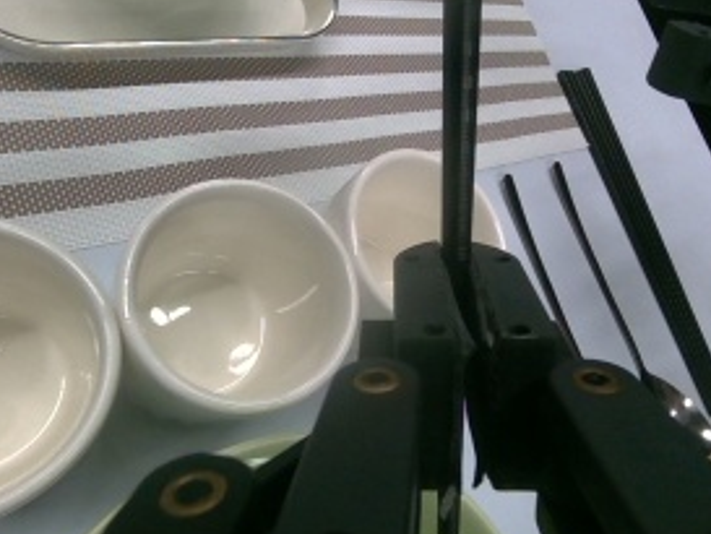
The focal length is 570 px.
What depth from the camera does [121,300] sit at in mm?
135

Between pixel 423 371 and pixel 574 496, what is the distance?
0.025m

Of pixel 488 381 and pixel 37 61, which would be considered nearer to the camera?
pixel 488 381

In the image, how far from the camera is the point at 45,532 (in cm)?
17.1

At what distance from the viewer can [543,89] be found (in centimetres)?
34.9

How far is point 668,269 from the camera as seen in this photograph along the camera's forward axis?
1.162 ft

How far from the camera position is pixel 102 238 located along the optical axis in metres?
0.201

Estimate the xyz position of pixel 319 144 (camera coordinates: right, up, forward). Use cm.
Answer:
(-1.6, 5.5, 25.5)

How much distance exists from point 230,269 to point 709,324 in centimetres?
32.8

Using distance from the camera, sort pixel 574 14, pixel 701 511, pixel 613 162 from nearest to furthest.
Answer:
pixel 701 511 → pixel 613 162 → pixel 574 14

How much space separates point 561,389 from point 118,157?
18.9cm

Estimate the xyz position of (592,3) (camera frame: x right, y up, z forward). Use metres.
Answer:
(0.181, 0.201, 0.412)

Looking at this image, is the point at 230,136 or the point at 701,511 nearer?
the point at 701,511

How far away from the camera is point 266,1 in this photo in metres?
0.260

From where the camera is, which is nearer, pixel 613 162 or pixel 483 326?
pixel 483 326

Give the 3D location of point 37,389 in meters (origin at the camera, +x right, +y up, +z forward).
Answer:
(-0.094, -0.036, 0.175)

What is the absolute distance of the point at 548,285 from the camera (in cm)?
30.1

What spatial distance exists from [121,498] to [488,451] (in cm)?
14.4

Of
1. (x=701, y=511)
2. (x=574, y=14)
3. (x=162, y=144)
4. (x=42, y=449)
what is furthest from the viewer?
(x=574, y=14)

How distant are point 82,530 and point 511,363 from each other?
0.157 metres

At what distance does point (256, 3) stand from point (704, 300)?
337 millimetres

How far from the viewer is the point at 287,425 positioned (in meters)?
0.213

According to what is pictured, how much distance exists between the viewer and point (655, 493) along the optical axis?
0.171 ft
